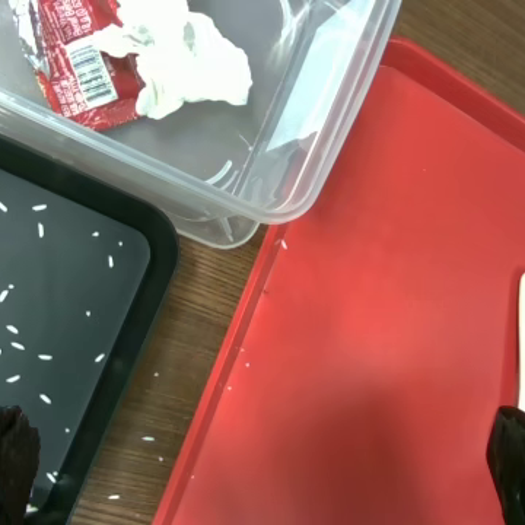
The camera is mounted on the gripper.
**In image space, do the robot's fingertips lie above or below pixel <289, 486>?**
above

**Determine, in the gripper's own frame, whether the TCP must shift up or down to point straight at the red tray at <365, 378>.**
down

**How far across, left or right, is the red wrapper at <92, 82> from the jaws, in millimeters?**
left: 88

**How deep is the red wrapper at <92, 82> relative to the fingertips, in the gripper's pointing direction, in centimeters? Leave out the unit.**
18.9

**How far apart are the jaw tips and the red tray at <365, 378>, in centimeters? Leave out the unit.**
23.1

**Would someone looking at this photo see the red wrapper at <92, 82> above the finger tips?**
yes

